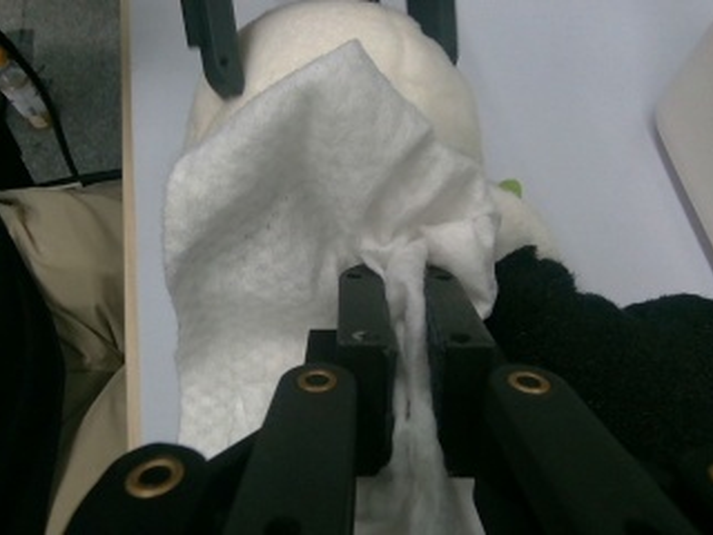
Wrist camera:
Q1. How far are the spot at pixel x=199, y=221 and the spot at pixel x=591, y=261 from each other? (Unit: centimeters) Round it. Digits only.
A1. 23

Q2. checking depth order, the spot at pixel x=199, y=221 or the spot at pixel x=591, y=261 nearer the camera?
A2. spot at pixel x=199, y=221

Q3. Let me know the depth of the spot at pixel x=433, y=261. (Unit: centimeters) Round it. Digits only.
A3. 12

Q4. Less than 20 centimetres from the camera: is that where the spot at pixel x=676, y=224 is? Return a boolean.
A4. false

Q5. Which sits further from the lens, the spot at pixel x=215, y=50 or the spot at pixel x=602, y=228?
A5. spot at pixel x=602, y=228

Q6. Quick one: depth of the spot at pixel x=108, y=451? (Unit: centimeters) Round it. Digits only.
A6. 32

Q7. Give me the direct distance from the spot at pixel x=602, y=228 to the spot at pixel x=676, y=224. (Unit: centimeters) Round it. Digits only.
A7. 4

